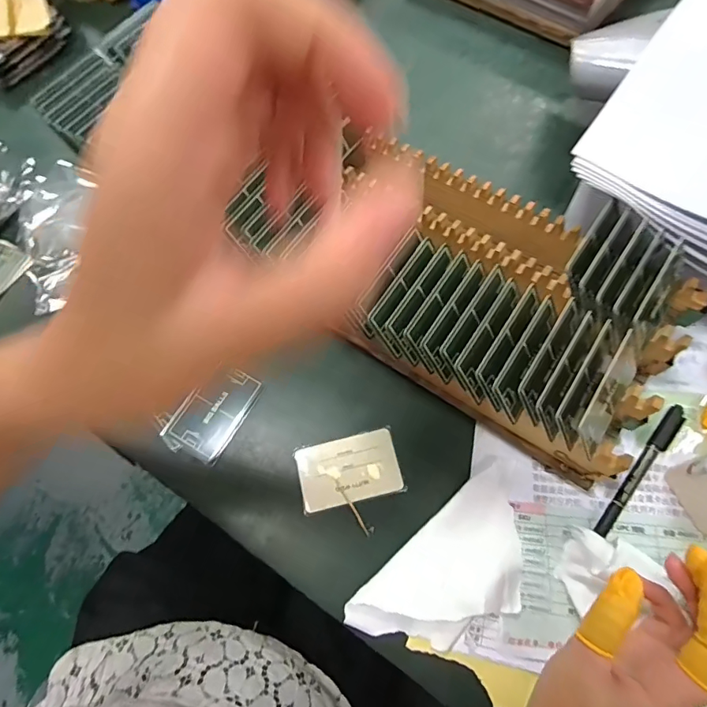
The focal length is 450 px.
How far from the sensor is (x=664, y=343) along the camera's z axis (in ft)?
1.152

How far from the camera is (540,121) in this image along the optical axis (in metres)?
0.521

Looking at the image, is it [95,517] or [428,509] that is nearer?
[428,509]

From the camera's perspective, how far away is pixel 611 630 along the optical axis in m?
0.254

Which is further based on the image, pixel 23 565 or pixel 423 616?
pixel 23 565

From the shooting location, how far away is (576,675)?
0.260 m

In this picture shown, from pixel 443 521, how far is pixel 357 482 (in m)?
0.077

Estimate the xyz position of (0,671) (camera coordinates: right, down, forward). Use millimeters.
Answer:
(-769, 692, 986)

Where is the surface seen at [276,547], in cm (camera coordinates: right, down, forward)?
(-6.3, 15.9, 37.2)

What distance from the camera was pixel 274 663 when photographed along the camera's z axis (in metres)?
0.417

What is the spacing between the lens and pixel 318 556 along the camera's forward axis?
36.8 cm

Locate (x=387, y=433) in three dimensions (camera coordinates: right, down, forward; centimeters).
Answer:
(3.0, 7.1, 39.9)

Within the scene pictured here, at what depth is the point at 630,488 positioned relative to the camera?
0.363 m

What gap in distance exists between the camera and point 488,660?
0.326m

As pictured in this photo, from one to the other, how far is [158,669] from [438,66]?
69.8 centimetres

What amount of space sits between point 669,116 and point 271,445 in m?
0.435

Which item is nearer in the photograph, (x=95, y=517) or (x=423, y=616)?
(x=423, y=616)

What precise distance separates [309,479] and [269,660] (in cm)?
18.3

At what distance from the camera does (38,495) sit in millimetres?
1126

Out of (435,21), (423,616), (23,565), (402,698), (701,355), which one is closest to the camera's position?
(423,616)

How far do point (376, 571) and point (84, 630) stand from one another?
1.195 ft

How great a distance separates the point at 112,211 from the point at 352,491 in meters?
0.321

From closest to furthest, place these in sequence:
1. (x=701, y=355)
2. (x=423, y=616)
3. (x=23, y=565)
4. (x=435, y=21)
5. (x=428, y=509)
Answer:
(x=423, y=616)
(x=428, y=509)
(x=701, y=355)
(x=435, y=21)
(x=23, y=565)
